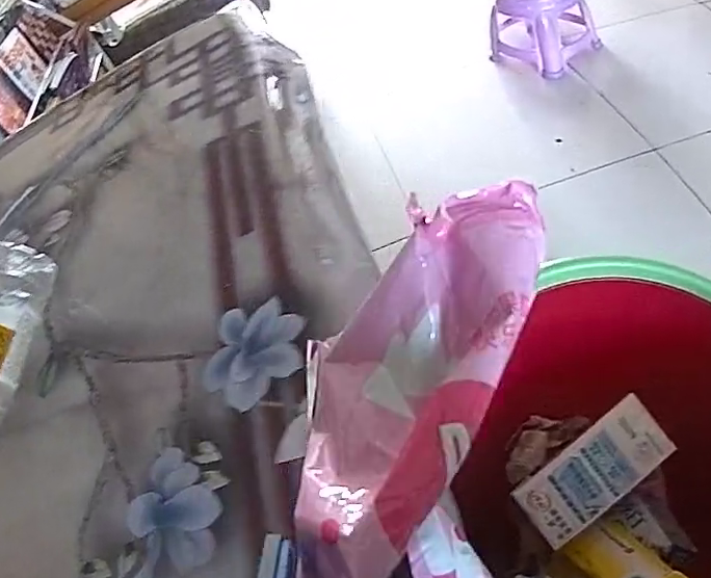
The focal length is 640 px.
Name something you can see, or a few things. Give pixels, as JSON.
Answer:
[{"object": "wrapper", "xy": [413, 418]}]

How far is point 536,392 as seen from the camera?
16.77 inches

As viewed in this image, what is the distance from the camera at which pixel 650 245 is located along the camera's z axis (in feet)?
3.887

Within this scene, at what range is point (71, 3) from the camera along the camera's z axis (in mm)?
1713

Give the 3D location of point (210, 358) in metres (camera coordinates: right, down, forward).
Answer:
(-0.075, 0.035, 0.324)

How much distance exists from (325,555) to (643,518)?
367mm

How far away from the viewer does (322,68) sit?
203.3 cm

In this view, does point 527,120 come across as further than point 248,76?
Yes

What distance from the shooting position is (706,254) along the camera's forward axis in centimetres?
112.9

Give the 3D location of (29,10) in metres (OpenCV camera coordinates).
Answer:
(-0.940, -0.866, 1.601)

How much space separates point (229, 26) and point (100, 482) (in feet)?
1.586

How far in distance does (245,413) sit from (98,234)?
0.228 metres

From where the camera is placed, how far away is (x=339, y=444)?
119 millimetres

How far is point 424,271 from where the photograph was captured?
12.5 cm

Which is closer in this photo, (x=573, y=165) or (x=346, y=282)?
(x=346, y=282)

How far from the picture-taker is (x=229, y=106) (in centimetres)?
49.6

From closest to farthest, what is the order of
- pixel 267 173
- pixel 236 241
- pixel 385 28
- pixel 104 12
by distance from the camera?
pixel 236 241 < pixel 267 173 < pixel 104 12 < pixel 385 28
